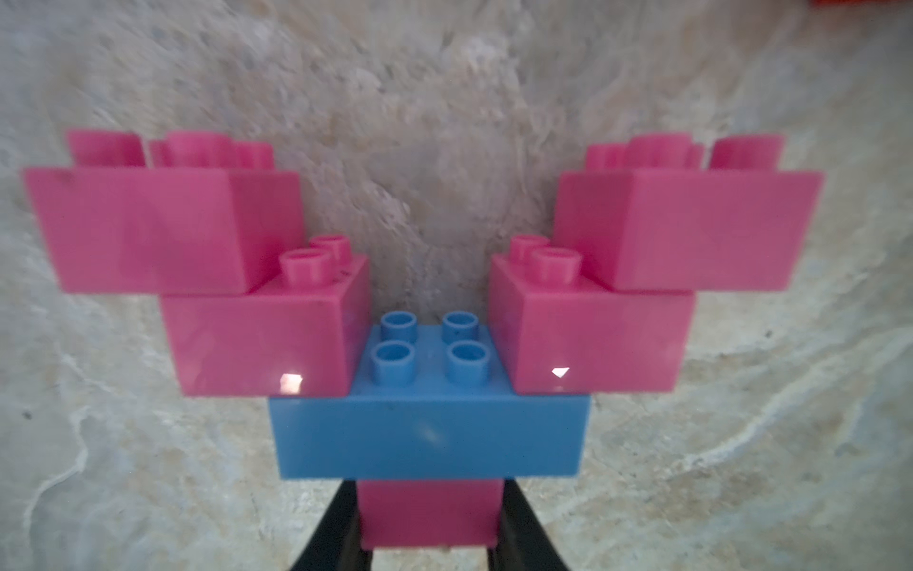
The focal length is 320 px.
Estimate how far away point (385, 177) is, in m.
0.087
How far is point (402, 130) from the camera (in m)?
0.083
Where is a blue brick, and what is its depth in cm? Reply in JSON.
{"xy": [435, 429], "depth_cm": 6.3}
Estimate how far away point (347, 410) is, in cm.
6.2
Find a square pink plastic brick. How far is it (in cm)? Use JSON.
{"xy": [271, 341], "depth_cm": 5.9}
